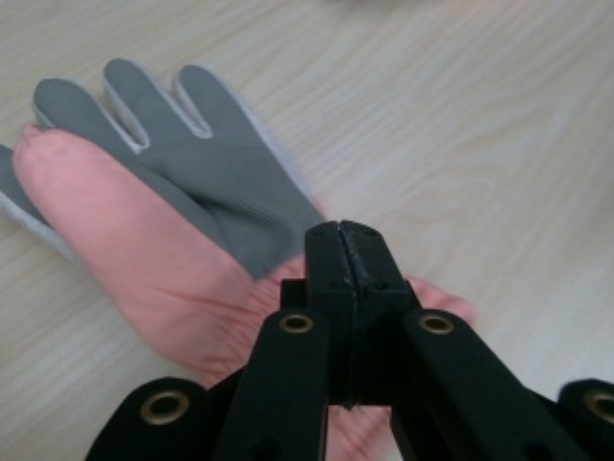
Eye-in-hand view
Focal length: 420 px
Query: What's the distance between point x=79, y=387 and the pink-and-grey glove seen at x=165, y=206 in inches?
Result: 3.3 inches
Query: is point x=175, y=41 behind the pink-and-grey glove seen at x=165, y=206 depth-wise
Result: yes
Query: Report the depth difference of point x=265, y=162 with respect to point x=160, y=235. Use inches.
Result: 1.3 inches
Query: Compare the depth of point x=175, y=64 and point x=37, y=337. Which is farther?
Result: point x=175, y=64
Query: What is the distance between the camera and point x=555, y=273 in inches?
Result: 7.8 inches
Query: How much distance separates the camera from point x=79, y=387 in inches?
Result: 6.5 inches
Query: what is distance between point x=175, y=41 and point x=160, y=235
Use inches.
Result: 6.1 inches
